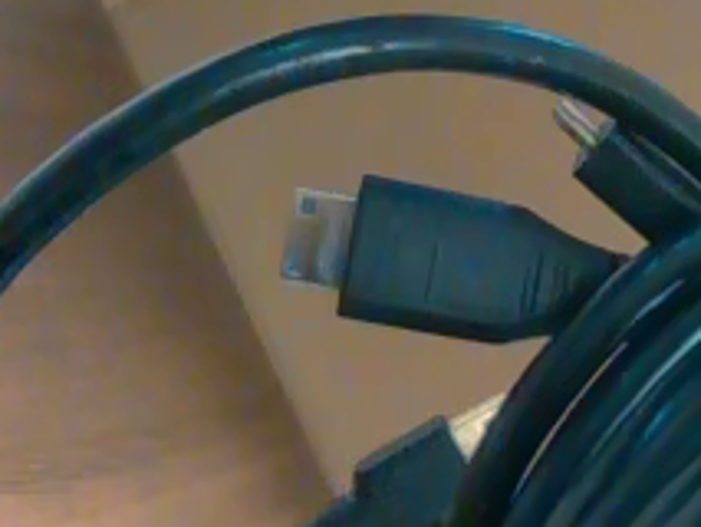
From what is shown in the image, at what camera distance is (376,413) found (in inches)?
35.36

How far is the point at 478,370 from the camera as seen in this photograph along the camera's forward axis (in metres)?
0.867

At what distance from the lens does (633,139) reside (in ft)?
0.382

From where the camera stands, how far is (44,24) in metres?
0.896

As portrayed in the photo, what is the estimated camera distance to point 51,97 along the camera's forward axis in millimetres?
855

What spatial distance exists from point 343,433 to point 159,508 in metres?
0.228

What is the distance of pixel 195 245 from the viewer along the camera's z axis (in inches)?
36.32

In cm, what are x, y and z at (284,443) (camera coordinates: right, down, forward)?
(-5.1, 14.8, 88.5)

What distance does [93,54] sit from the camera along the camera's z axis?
938 millimetres

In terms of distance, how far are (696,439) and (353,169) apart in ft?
2.698

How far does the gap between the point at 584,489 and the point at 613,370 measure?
0.045ft

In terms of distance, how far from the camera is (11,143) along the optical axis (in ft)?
2.568

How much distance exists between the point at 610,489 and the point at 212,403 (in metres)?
0.750

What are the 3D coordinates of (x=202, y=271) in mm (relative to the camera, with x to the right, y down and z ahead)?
(-118, 9, 911)

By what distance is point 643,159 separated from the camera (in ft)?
0.381

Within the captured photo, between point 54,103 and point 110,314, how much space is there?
0.589 feet

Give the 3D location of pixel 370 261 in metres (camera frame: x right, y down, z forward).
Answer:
(0.003, 0.000, 0.125)
